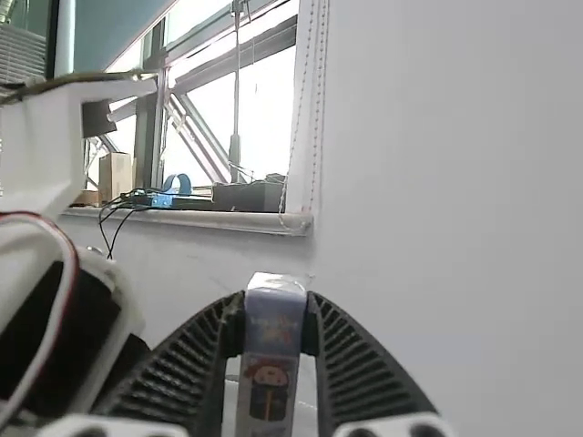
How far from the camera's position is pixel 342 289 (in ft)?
1.890

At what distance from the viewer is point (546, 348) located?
1.272ft

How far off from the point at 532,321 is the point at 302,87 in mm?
475

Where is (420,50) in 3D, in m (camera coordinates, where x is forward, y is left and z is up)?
(0.519, -0.152, 0.213)

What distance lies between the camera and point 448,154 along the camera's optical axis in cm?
48.3

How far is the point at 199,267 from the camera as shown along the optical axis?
88.3 centimetres

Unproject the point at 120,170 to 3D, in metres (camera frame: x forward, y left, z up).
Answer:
(1.492, 0.647, 0.176)

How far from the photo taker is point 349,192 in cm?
59.1

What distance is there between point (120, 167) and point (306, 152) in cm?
106.3

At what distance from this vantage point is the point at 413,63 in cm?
52.6

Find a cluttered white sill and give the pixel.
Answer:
[209, 221]

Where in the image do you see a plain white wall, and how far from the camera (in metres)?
(456,183), 0.473 metres

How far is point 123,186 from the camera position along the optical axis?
1.495 metres

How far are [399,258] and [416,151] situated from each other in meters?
0.135

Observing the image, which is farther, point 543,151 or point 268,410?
point 543,151

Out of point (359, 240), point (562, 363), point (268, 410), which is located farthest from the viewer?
point (359, 240)

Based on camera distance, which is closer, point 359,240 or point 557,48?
point 557,48

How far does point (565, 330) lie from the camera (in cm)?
37.8

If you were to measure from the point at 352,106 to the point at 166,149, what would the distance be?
43.23 inches
